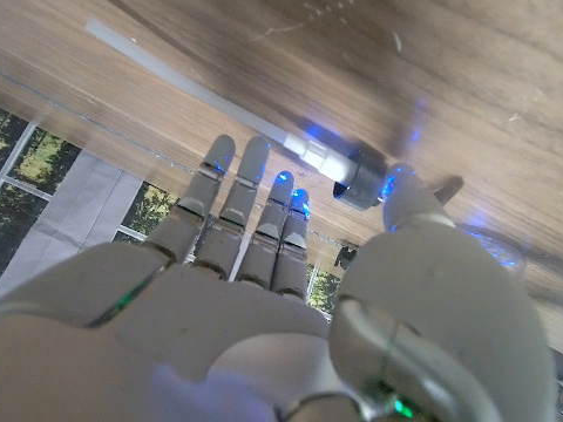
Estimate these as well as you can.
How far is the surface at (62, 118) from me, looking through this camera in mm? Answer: 418
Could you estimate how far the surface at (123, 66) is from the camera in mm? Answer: 197
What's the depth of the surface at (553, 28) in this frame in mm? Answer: 74
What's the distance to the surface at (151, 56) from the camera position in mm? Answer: 170
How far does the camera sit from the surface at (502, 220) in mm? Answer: 158
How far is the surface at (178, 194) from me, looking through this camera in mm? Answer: 565
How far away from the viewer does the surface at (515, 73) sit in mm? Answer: 87
